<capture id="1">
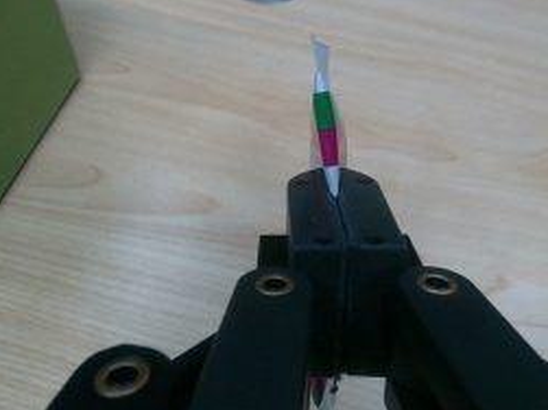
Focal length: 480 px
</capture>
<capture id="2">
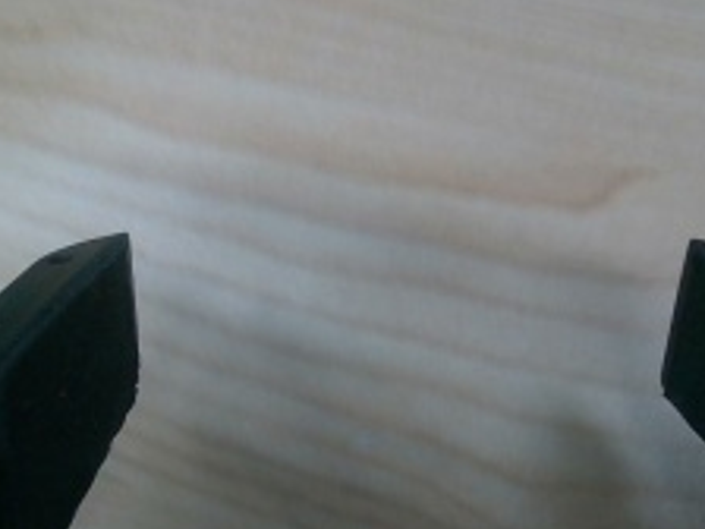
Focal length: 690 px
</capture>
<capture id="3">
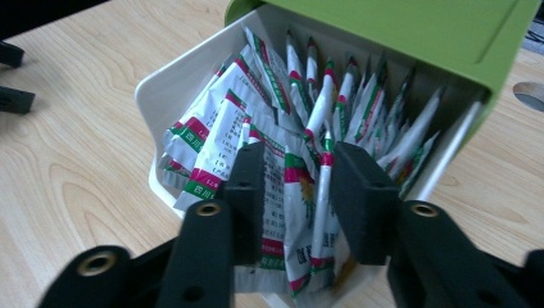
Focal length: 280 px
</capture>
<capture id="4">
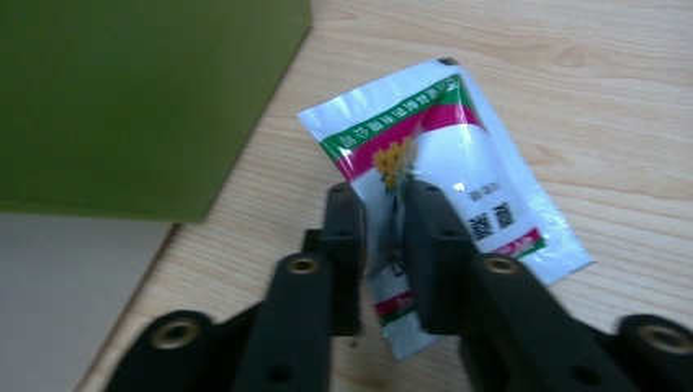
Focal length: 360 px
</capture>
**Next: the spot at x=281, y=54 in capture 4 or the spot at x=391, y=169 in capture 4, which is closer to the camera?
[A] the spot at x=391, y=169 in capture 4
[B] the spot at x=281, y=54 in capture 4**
[A]

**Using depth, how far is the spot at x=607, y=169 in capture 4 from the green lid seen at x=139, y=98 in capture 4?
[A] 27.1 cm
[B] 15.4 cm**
[B]

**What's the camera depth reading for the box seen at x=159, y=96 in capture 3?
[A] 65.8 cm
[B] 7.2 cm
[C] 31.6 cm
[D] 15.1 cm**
[D]

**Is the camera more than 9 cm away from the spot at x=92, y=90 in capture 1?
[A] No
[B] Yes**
[B]

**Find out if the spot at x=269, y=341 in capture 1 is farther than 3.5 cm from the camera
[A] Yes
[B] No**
[A]

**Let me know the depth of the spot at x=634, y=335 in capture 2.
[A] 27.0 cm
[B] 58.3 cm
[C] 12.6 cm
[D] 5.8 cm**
[C]

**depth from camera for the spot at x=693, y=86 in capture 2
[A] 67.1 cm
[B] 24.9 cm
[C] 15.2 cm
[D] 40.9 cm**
[C]

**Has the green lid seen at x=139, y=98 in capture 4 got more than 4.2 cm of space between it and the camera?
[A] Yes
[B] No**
[A]

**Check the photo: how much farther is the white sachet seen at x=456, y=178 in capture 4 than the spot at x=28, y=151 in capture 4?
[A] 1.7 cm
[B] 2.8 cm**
[B]

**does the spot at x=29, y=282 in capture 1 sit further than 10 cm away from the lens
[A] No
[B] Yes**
[B]

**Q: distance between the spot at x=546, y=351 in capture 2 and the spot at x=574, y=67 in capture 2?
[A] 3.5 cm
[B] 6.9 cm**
[B]

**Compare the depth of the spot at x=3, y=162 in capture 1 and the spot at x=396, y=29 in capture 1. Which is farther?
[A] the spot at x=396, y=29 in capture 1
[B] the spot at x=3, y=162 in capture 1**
[A]

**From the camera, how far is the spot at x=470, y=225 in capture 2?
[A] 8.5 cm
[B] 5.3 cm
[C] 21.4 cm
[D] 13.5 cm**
[D]

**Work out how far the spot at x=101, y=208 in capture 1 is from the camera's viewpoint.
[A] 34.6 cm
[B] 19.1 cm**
[B]

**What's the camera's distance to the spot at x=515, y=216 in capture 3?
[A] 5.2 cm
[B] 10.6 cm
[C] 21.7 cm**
[C]

